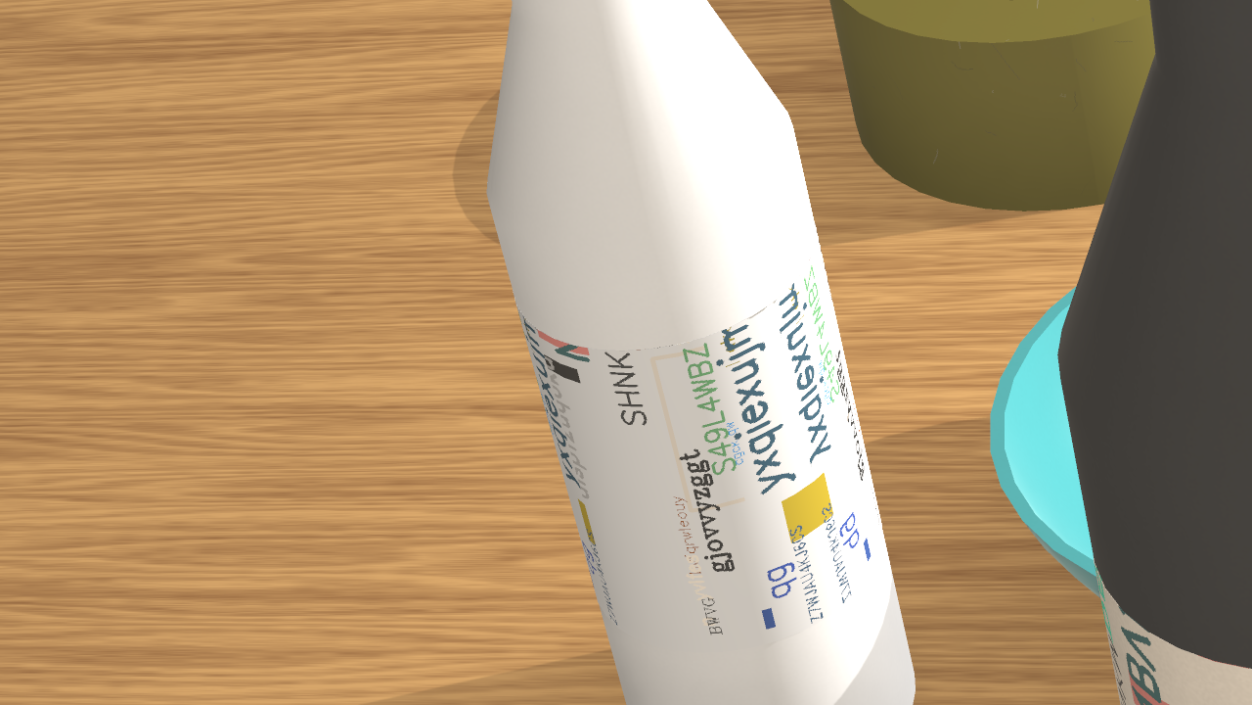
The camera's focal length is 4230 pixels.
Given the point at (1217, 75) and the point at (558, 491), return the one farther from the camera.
the point at (558, 491)
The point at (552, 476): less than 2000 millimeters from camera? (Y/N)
Y
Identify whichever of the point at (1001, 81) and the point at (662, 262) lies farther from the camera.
the point at (1001, 81)
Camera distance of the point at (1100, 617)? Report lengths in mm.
about 886 millimeters
